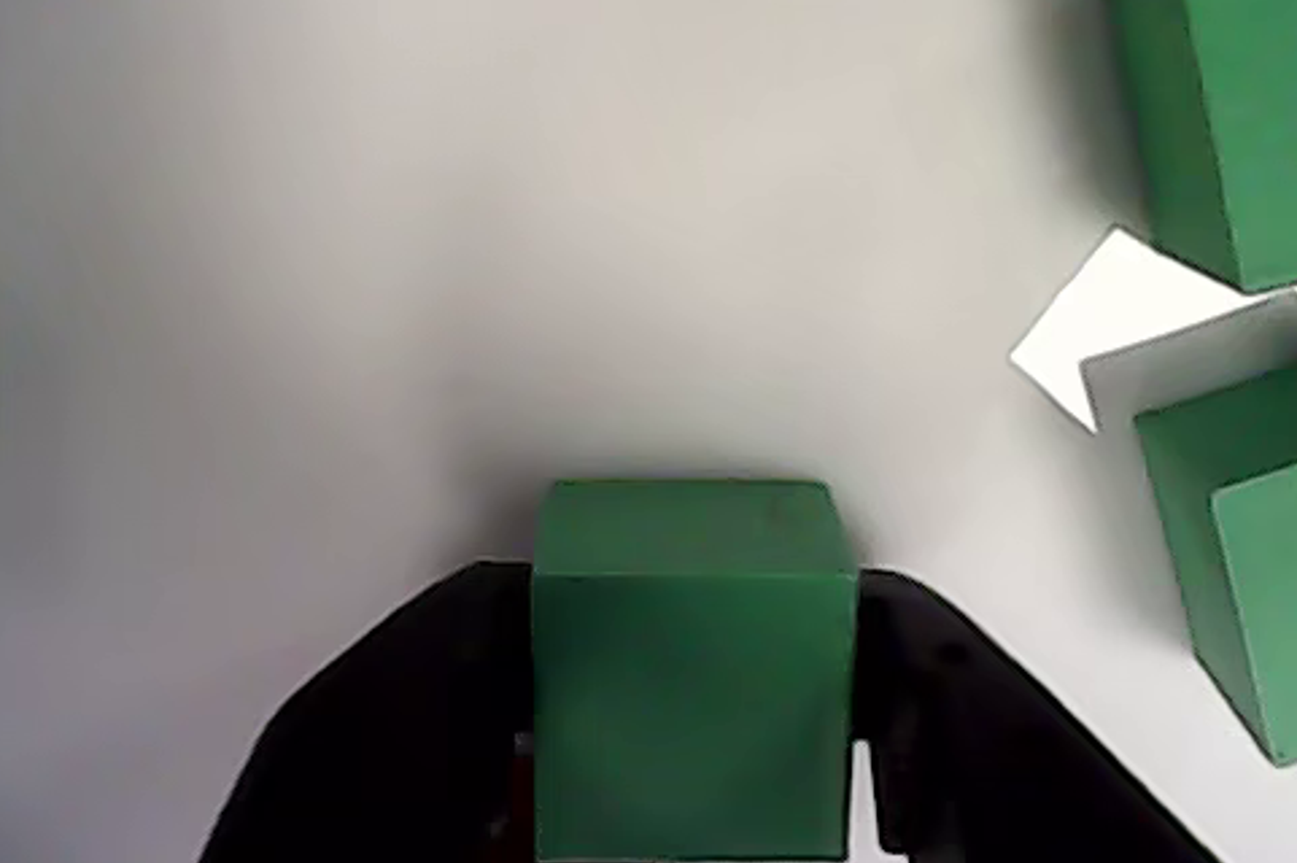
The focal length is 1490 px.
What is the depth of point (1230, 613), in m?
0.092
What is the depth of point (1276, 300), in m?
0.106
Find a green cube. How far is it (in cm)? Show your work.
Location: (691, 597)
Endpoints: (535, 671), (850, 671)
Apparent span = 850 − 535 = 315 px
True span ≈ 2.1 cm
Depth = focal length × true span / apparent span = 1490 × 2.1 / 315 = 9.9 cm
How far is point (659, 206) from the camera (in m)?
0.107
